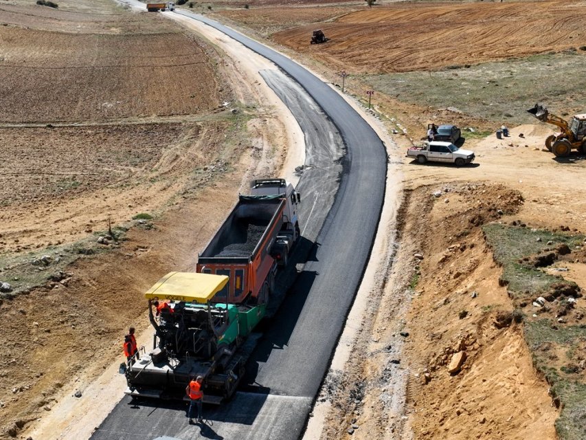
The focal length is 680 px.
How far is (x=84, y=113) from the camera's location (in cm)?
4990

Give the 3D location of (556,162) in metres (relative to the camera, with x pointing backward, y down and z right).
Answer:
(-36.66, -3.07, 14.10)

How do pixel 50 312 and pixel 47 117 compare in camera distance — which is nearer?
pixel 50 312

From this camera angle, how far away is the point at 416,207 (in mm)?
31984

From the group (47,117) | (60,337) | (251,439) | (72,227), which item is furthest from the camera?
(47,117)

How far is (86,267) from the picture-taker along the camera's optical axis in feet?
80.5

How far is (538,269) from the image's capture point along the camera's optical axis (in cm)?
2136

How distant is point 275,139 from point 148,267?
1987cm

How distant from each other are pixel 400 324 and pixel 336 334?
7.39 ft

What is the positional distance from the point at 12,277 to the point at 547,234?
737 inches

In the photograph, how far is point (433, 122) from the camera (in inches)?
1776

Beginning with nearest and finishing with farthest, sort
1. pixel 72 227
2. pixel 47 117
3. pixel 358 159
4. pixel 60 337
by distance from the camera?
pixel 60 337
pixel 72 227
pixel 358 159
pixel 47 117

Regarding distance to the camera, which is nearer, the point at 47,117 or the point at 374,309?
the point at 374,309

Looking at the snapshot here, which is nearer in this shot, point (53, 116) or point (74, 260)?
point (74, 260)

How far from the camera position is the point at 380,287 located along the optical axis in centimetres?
2495

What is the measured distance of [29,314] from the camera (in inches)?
840

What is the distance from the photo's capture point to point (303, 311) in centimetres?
2319

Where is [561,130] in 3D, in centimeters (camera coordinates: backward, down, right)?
(-3813, -500, 1497)

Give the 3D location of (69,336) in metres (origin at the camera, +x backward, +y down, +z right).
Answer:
(-21.37, 3.65, -7.01)

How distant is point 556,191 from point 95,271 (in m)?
20.3

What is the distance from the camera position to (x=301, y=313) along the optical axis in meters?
23.1

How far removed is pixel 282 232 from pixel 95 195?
11977mm

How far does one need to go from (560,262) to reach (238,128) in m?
28.9
